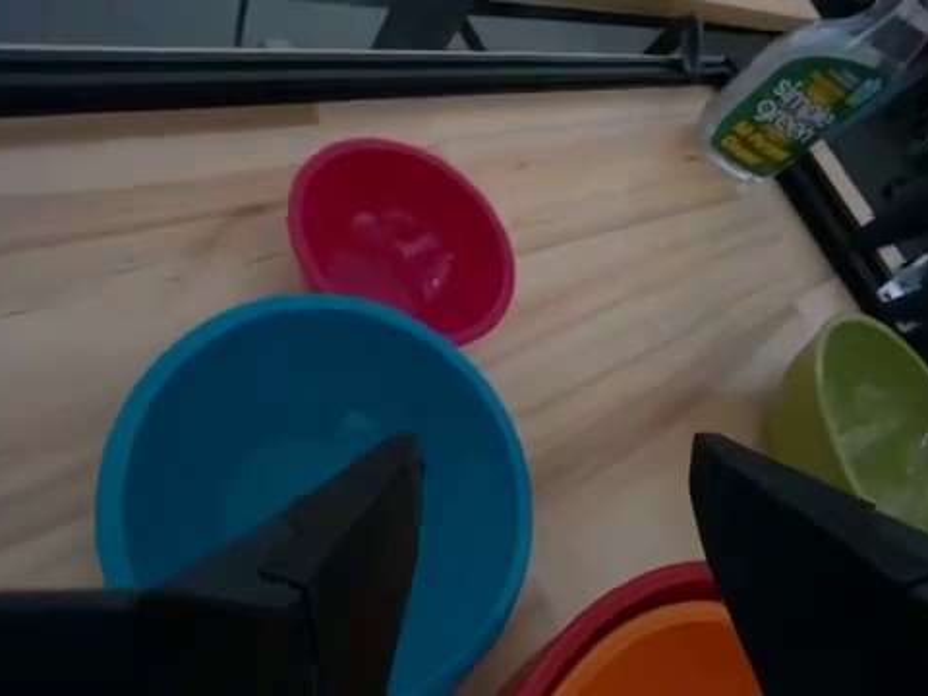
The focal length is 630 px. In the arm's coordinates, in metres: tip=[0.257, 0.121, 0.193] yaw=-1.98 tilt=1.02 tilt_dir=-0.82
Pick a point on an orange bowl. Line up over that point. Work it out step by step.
Orange bowl: at (673, 654)
Going straight down, the gripper lands at: (271, 618)
Error right in the picture ≈ 0.133 m
Error up in the picture ≈ -0.013 m
Picture right, in the arm's axes = (cos(yaw), sin(yaw)) = (cos(-1.98), sin(-1.98)) = (-0.398, -0.917)
Picture up, in the arm's axes = (-sin(yaw), cos(yaw)) = (0.917, -0.398)
Move = error right × picture right + error up × picture up = 0.133 × (-0.398, -0.917) + (-0.013) × (0.917, -0.398) = (-0.065, -0.117) m
Target = tip + move = (0.257, 0.121) + (-0.065, -0.117) = (0.192, 0.004) m
Distance to move = √((-0.065)² + (-0.117)²) = 0.134 m
Lined up before moving (within 0.02 m)? 0.134 ≥ 0.02, so no
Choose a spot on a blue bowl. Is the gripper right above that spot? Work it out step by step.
Blue bowl: at (314, 374)
Going straight down, the gripper lands at: (271, 618)
Error right in the picture ≈ -0.009 m (measured parallel to the ground, though from here the point appears right of the landing spot)
Error up in the picture ≈ 0.090 m
Picture right, in the arm's axes = (cos(yaw), sin(yaw)) = (cos(-1.98), sin(-1.98)) = (-0.398, -0.917)
Picture up, in the arm's axes = (-sin(yaw), cos(yaw)) = (0.917, -0.398)
Move = error right × picture right + error up × picture up = -0.009 × (-0.398, -0.917) + 0.090 × (0.917, -0.398) = (0.086, -0.028) m
Target = tip + move = (0.257, 0.121) + (0.086, -0.028) = (0.343, 0.093) m
Distance to move = √(0.086² + (-0.028)²) = 0.090 m
Lined up (within 0.02 m)? 0.090 ≥ 0.02, so no
